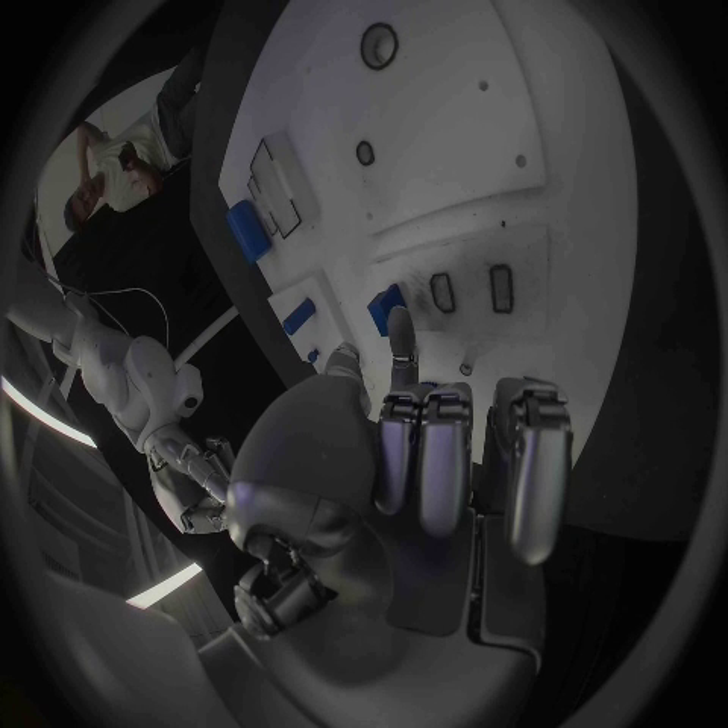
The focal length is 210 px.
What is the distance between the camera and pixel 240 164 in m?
0.175

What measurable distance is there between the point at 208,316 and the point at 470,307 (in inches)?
71.73

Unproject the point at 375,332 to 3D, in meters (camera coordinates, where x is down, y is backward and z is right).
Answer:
(-0.027, -0.212, 0.008)

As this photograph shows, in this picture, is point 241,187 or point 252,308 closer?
point 241,187

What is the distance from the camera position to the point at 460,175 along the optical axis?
7.9 centimetres

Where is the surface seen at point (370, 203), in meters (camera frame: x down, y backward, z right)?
(-0.084, -0.119, 0.002)

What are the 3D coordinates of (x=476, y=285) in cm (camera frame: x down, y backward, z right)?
(-3.7, -10.9, 6.4)

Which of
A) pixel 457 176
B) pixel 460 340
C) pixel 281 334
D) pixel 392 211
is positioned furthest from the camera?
pixel 281 334

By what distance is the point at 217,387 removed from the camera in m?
1.424

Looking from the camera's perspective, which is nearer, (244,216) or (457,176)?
(457,176)

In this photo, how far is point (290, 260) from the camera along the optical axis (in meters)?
0.227

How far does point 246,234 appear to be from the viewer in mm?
204

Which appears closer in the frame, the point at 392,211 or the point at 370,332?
the point at 392,211

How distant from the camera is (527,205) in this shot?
0.235ft

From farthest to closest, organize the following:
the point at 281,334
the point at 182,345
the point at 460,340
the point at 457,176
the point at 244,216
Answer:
the point at 182,345
the point at 281,334
the point at 244,216
the point at 460,340
the point at 457,176

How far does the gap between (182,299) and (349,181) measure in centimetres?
171.9

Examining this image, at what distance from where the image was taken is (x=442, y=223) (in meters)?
0.107

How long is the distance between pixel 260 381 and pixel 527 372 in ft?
6.394

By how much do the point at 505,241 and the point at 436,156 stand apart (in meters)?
0.048

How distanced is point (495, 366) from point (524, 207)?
0.094 metres

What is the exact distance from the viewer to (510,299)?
9.8 centimetres

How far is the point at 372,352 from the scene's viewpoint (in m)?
0.239

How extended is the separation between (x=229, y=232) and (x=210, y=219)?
4.08 inches
